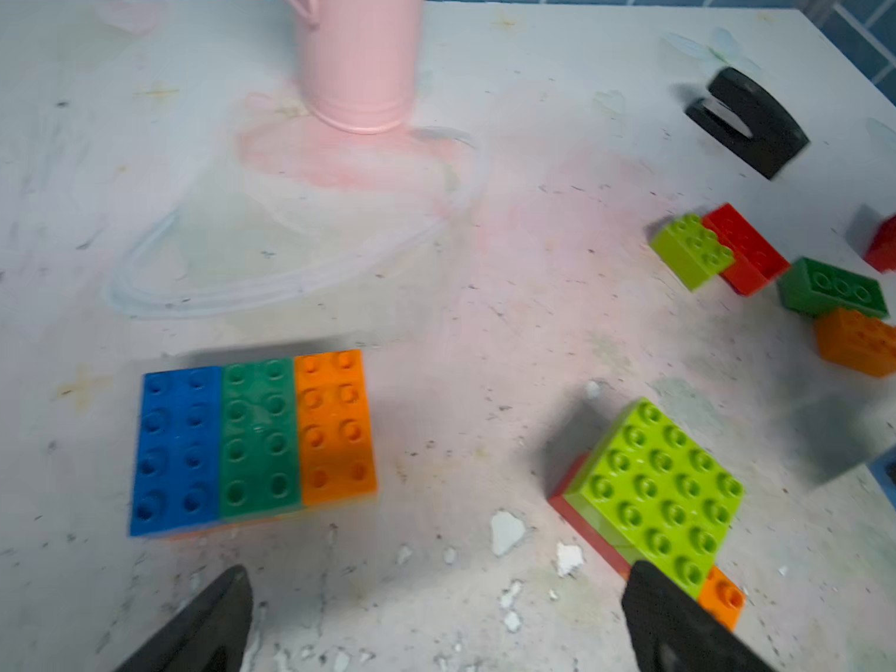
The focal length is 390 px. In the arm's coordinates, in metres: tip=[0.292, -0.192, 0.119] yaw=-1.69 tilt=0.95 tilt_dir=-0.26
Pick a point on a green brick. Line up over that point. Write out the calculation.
Green brick: pixel (653, 491)
Going straight down, the gripper lands at: (396, 562)
Error right in the image ≈ 0.117 m
Error up in the image ≈ 0.027 m
Image right, in the arm's axes = (cos(yaw), sin(yaw)) = (cos(-1.69), sin(-1.69)) = (-0.119, -0.993)
Image up, in the arm's axes = (-sin(yaw), cos(yaw)) = (0.993, -0.119)
Move = error right × image right + error up × image up = 0.117 × (-0.119, -0.993) + 0.027 × (0.993, -0.119) = (0.013, -0.119) m
New position = tip + move = (0.292, -0.192) + (0.013, -0.119) = (0.305, -0.311) m
Distance to move = √(0.013² + (-0.119)²) = 0.120 m
Lined up already (within 0.02 m)? 0.120 ≥ 0.02, so no
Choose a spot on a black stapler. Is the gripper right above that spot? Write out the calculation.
Black stapler: pixel (778, 139)
Going straight down, the gripper lands at: (396, 562)
Error right in the image ≈ 0.321 m
Error up in the image ≈ 0.307 m
Image right, in the arm's axes = (cos(yaw), sin(yaw)) = (cos(-1.69), sin(-1.69)) = (-0.119, -0.993)
Image up, in the arm's axes = (-sin(yaw), cos(yaw)) = (0.993, -0.119)
Move = error right × image right + error up × image up = 0.321 × (-0.119, -0.993) + 0.307 × (0.993, -0.119) = (0.267, -0.355) m
New position = tip + move = (0.292, -0.192) + (0.267, -0.355) = (0.559, -0.547) m
Distance to move = √(0.267² + (-0.355)²) = 0.444 m
Lined up (within 0.02 m)? 0.444 ≥ 0.02, so no
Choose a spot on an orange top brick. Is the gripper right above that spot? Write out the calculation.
Orange top brick: pixel (336, 440)
Going straight down, the gripper lands at: (396, 562)
Error right in the image ≈ -0.033 m
Error up in the image ≈ 0.045 m
Image right, in the arm's axes = (cos(yaw), sin(yaw)) = (cos(-1.69), sin(-1.69)) = (-0.119, -0.993)
Image up, in the arm's axes = (-sin(yaw), cos(yaw)) = (0.993, -0.119)
Move = error right × image right + error up × image up = -0.033 × (-0.119, -0.993) + 0.045 × (0.993, -0.119) = (0.049, 0.027) m
New position = tip + move = (0.292, -0.192) + (0.049, 0.027) = (0.341, -0.165) m
Distance to move = √(0.049² + 0.027²) = 0.056 m
Lined up (within 0.02 m)? 0.056 ≥ 0.02, so no
